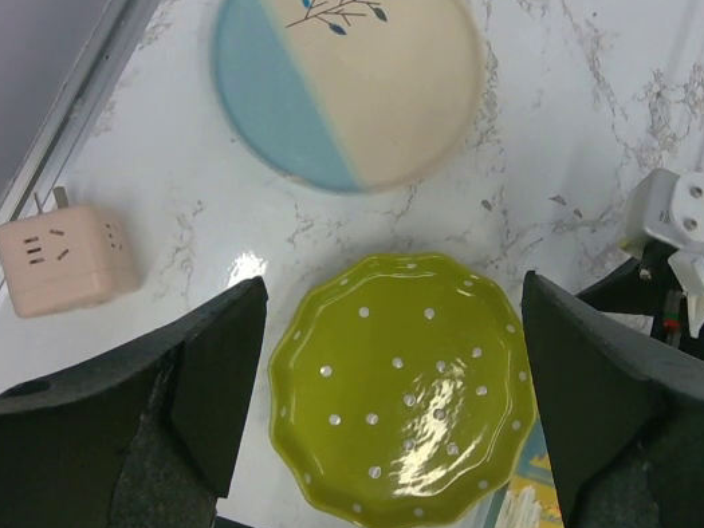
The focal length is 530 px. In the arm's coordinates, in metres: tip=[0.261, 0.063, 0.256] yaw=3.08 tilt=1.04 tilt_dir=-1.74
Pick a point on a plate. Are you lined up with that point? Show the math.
Plate: pixel (350, 67)
Where the gripper would land if lowered straight down: (338, 296)
Offset right in the picture ≈ 0.008 m
Offset up in the picture ≈ 0.175 m
Picture right, in the arm's axes = (cos(yaw), sin(yaw)) = (cos(3.08), sin(3.08)) = (-0.998, 0.062)
Picture up, in the arm's axes = (-sin(yaw), cos(yaw)) = (-0.062, -0.998)
Move = offset right × picture right + offset up × picture up = 0.008 × (-0.998, 0.062) + 0.175 × (-0.062, -0.998) = (-0.019, -0.174) m
New position = tip + move = (0.261, 0.063) + (-0.019, -0.174) = (0.242, -0.111) m
Distance to move = √((-0.019)² + (-0.174)²) = 0.175 m
Lined up (within 0.02 m)? 0.175 ≥ 0.02, so no
